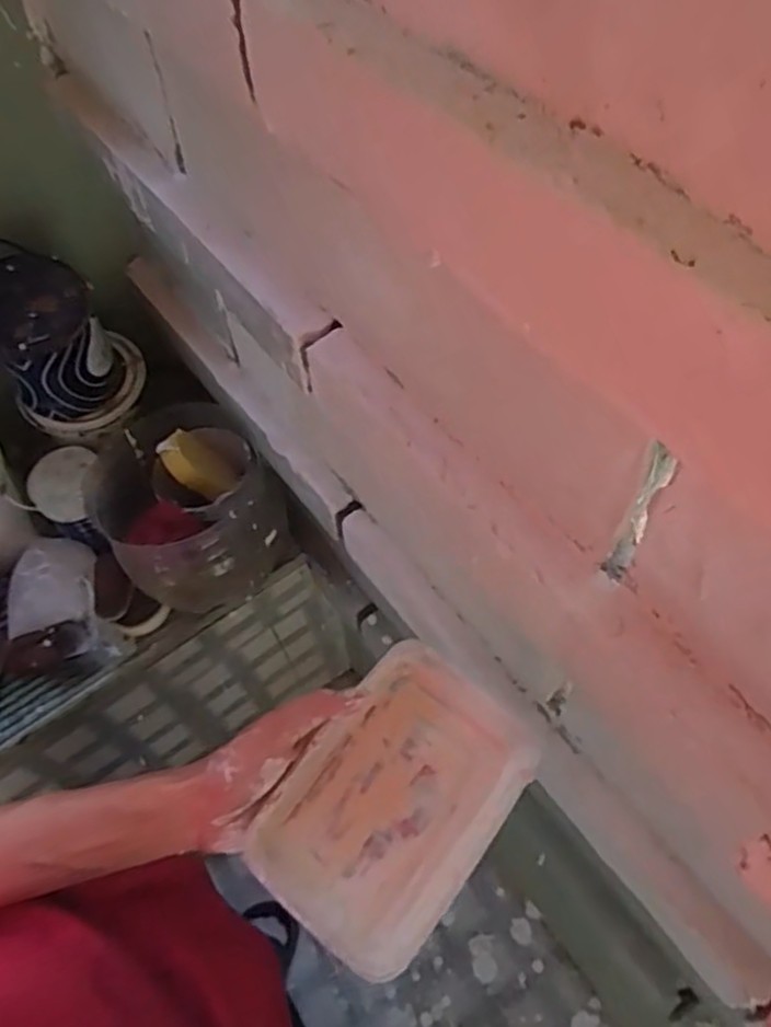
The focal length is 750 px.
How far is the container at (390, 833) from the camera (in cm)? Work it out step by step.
Edge pixels: (485, 694), (302, 926)
Actual span ≈ 17.9 cm
Apparent span = √((485 − 302)² + (926 − 694)²) = 295 px
Depth = focal length × actual span / apparent span = 750 × 17.9 / 295 = 45.5 cm
